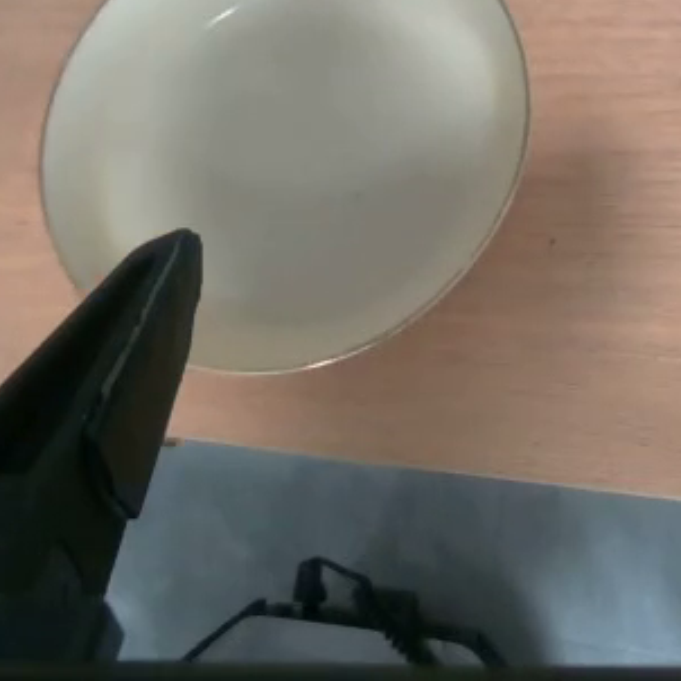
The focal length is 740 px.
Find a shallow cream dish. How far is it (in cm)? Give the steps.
Location: (280, 127)
Edges: (99, 10), (478, 255)
Apparent span = sqrt((478 - 99)**2 + (255 - 10)**2) = 451 px
True span ~ 15.7 cm
Distance from the camera = focal length * true span / apparent span = 740 * 15.7 / 451 = 25.8 cm
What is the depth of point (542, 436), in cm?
21.8
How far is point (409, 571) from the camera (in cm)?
90.0
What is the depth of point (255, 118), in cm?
26.0
